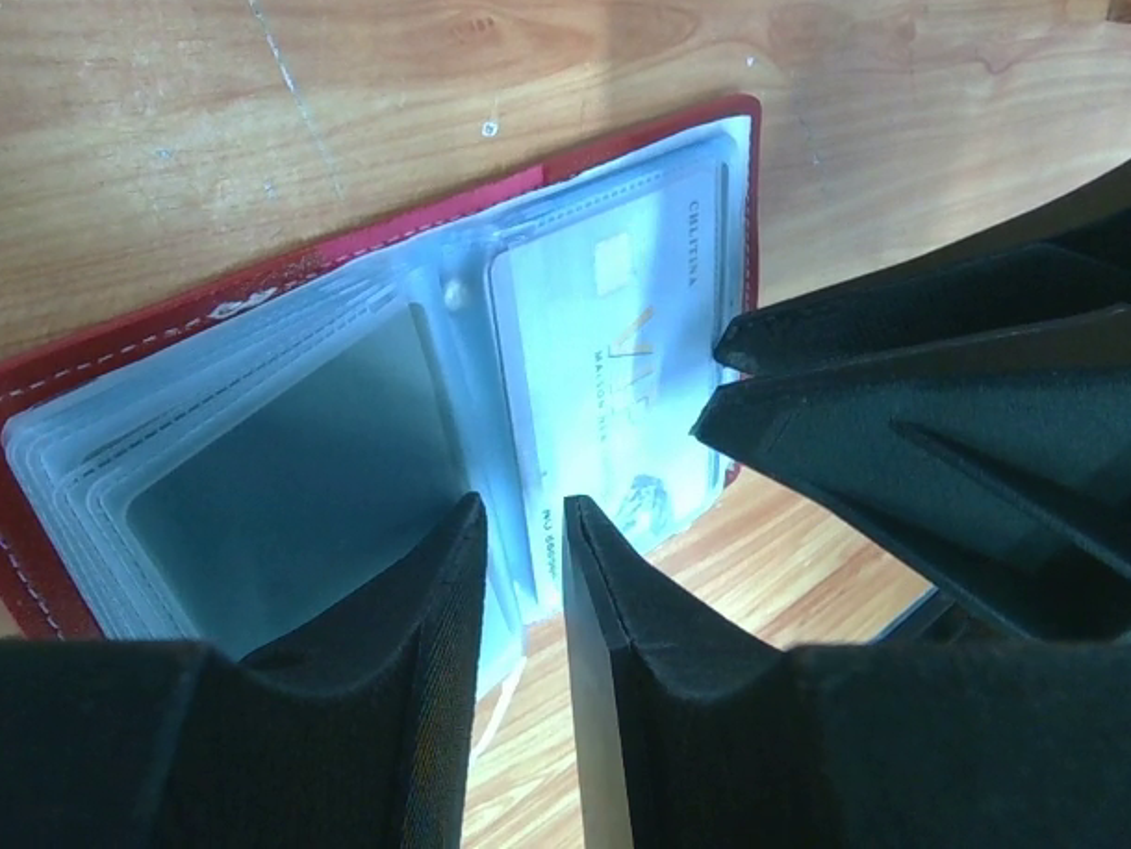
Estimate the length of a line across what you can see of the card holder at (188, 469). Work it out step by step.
Actual span ≈ 13.8 cm
Edge pixels: (14, 608), (709, 355)
Apparent span = √((709 − 14)² + (608 − 355)²) = 740 px
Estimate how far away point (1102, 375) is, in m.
0.118
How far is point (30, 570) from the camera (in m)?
0.109
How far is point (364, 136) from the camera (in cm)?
12.0
